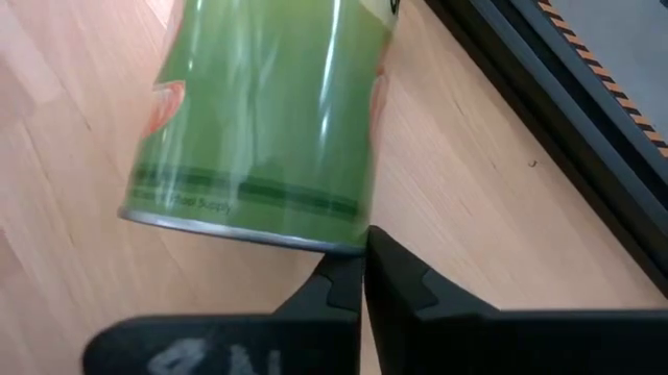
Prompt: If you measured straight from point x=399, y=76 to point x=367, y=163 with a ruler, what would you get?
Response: ~0.046 meters

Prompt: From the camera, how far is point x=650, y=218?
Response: ~0.113 meters

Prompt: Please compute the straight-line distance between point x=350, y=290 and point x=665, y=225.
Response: ~0.119 meters

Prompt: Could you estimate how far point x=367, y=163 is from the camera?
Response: ~0.097 meters

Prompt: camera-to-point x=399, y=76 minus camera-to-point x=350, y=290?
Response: ~0.060 meters

